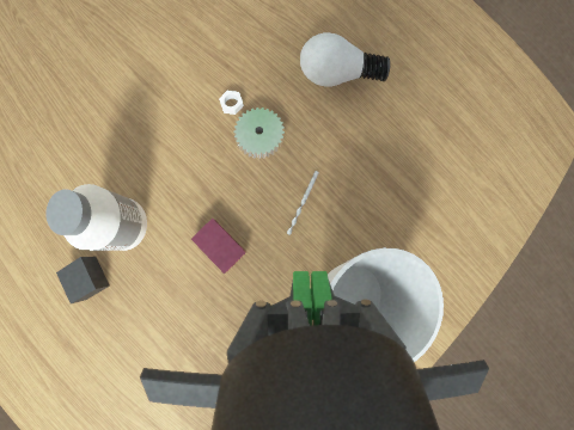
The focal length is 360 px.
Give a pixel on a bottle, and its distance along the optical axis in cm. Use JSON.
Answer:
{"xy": [96, 219], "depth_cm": 22.0}

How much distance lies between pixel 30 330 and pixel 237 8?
401 millimetres

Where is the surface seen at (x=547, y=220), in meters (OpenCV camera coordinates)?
(1.152, 0.024, 1.292)

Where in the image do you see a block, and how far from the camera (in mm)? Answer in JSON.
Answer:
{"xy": [218, 245], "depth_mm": 292}

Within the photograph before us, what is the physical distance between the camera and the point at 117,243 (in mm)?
258

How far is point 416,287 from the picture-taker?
248 millimetres

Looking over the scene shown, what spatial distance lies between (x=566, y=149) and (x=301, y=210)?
345 millimetres

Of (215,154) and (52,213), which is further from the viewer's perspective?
(215,154)

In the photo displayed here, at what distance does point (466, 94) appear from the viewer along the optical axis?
0.341 m

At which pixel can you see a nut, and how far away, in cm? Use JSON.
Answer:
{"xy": [226, 98], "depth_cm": 31.9}

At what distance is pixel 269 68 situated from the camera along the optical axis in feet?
1.082

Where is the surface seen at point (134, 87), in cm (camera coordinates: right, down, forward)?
(-15.3, -12.7, 32.0)

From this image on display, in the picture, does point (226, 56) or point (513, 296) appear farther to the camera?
point (513, 296)

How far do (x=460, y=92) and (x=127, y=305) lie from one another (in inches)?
15.83

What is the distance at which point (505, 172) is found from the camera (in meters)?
0.335

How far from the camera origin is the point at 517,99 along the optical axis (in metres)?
0.346

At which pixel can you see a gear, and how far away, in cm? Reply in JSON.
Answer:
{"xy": [258, 124], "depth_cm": 30.7}

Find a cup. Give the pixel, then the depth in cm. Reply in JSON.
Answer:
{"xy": [395, 293], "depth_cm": 28.4}

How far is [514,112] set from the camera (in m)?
0.344

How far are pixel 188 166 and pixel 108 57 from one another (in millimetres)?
159

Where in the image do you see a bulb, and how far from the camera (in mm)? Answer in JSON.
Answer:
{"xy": [340, 61], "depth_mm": 286}

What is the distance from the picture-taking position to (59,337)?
0.957ft
